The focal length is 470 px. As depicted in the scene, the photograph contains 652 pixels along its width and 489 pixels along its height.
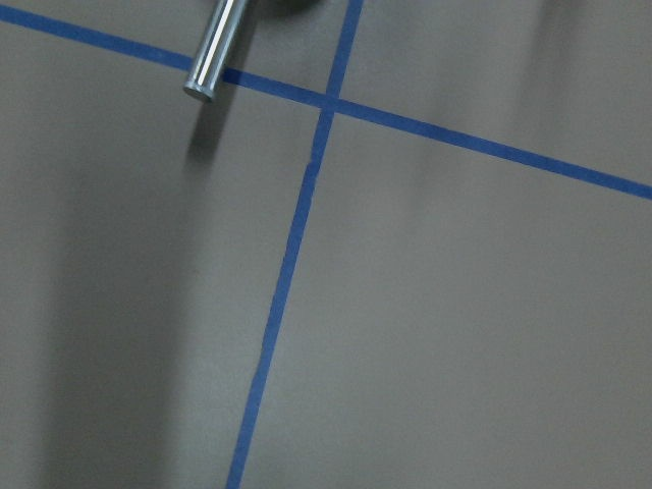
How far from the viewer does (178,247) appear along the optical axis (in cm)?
32.8

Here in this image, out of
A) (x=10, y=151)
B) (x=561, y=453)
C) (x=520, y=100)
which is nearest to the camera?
(x=10, y=151)

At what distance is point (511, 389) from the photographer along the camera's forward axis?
14.53 inches

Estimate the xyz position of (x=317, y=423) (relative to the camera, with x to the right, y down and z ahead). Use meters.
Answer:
(-0.007, 0.134, 0.351)

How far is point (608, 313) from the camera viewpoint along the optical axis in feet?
1.229

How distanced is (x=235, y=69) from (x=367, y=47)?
0.308ft

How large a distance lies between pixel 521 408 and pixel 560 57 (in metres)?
0.271

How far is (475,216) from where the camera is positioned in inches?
13.95

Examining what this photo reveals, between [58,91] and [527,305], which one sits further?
[527,305]

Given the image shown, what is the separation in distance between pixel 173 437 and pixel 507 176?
0.311 meters

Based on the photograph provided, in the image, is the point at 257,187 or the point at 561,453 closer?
the point at 257,187

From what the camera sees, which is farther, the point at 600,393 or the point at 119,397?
the point at 600,393

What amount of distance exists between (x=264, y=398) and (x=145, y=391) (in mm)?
84

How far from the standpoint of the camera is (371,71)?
33.6 cm

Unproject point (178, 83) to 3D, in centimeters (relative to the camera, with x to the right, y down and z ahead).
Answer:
(-10.1, -10.9, 32.0)

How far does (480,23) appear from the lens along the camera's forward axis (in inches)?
13.53

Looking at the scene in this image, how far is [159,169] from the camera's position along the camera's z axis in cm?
32.3

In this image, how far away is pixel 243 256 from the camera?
1.098ft

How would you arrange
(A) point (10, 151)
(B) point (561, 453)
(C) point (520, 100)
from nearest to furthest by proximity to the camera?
(A) point (10, 151) < (C) point (520, 100) < (B) point (561, 453)

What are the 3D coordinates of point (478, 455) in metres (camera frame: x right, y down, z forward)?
(0.119, 0.167, 0.370)

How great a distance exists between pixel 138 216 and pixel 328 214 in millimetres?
132

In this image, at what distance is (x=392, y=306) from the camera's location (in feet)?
1.153

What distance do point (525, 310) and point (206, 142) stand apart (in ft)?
0.884
